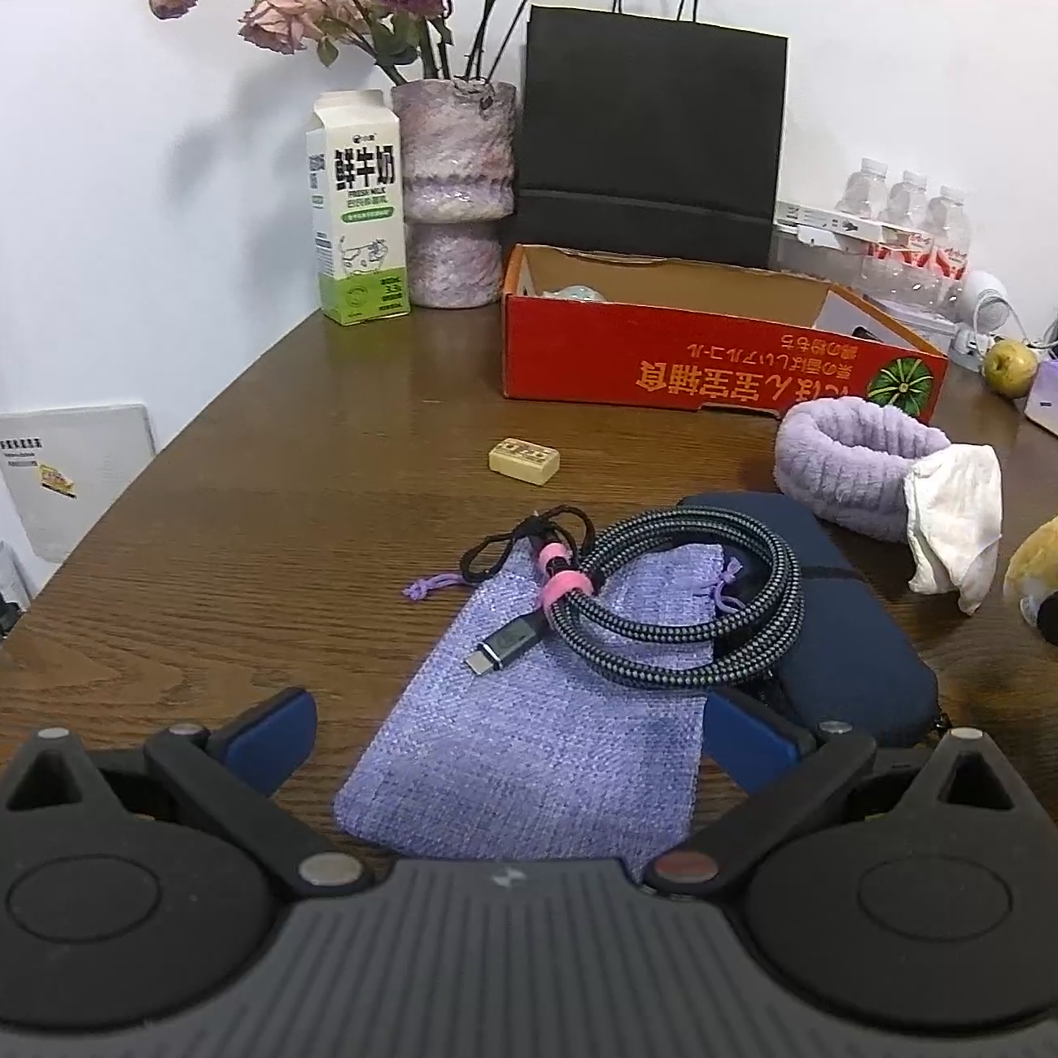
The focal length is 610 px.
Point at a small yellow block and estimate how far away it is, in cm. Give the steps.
Position in the image: (524, 461)
Endpoints: (490, 451), (557, 470)
Apparent size = √((557 − 490)² + (470 − 451)²) = 70 px
Physical size ≈ 3.6 cm
Distance from the camera = focal length × physical size ÷ apparent size = 610 × 3.6 ÷ 70 = 31.4 cm
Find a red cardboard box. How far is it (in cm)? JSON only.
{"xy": [683, 332], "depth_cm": 35.2}
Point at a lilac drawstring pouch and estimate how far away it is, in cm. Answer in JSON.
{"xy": [538, 758], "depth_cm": 17.4}
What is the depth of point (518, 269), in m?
0.444
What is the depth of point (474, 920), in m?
0.051
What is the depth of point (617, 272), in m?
0.537
